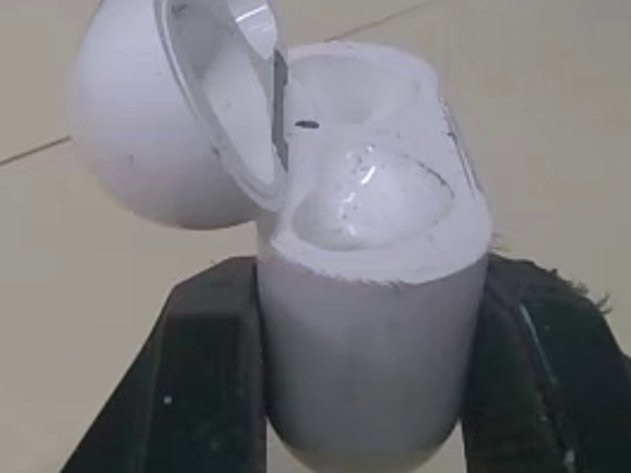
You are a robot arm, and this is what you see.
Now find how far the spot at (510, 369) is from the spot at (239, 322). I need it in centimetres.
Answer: 2.2 cm
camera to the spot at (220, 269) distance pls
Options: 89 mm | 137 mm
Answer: 89 mm
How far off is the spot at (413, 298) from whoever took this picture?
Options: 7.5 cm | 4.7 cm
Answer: 7.5 cm
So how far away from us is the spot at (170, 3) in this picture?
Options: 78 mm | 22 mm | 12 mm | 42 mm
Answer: 78 mm
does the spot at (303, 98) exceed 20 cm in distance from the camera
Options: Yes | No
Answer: No
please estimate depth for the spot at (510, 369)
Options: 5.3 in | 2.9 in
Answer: 2.9 in
